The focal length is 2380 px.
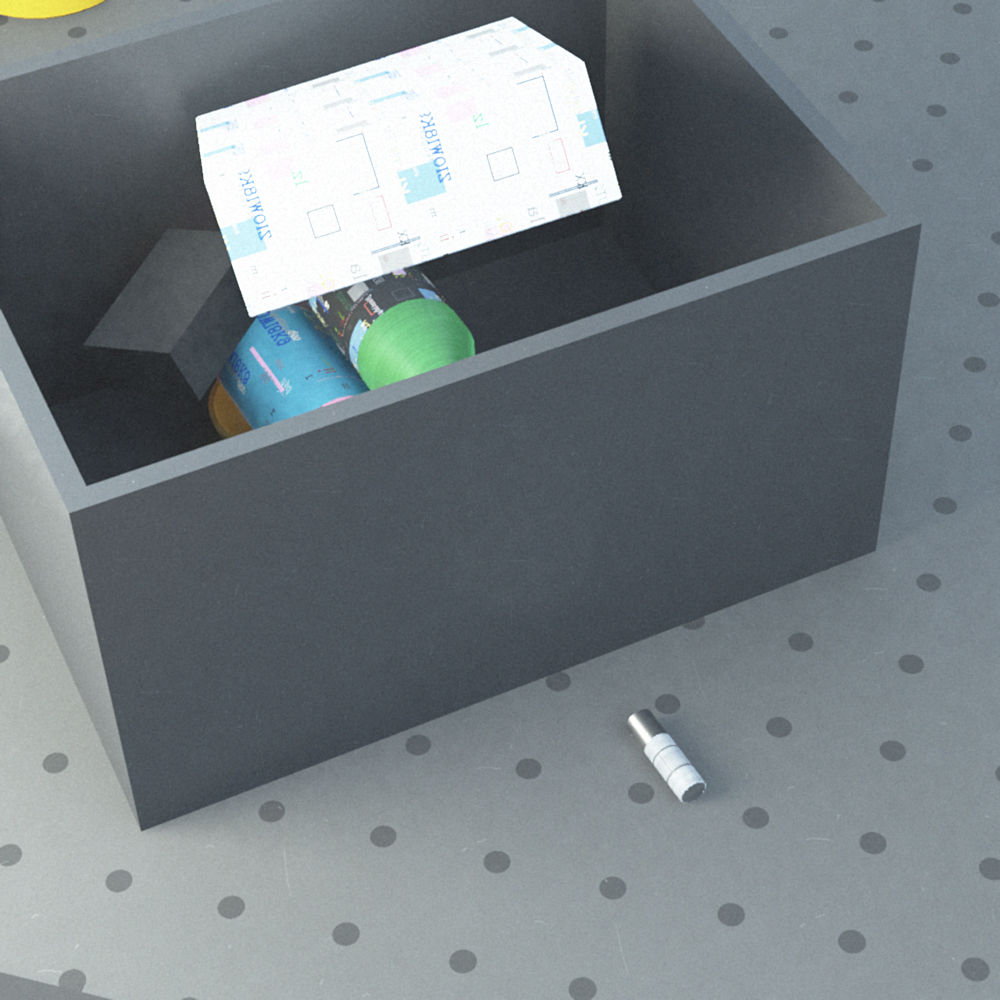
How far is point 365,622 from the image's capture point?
3.556 feet

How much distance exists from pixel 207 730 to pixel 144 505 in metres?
0.155

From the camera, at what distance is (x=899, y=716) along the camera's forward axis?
115.2cm

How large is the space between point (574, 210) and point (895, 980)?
0.368 metres

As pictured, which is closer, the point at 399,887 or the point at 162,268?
the point at 399,887

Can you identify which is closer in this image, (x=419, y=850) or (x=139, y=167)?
(x=419, y=850)

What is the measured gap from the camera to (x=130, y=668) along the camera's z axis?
1.035 meters

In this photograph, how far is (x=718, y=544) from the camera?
1162 millimetres

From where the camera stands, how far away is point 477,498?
1060mm

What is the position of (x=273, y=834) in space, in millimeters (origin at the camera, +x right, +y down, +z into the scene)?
(-106, 156, 1113)

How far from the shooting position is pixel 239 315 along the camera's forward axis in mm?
1208

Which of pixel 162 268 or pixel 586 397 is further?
pixel 162 268

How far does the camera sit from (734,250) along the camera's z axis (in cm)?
123.8

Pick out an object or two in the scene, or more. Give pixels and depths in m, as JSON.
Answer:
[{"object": "block", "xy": [173, 319], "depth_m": 1.185}]

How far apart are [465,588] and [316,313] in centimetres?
18.7

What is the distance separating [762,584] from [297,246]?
0.321 metres

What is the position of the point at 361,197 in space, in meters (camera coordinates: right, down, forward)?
(-0.059, -0.130, 1.022)

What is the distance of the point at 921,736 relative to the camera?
3.753 feet
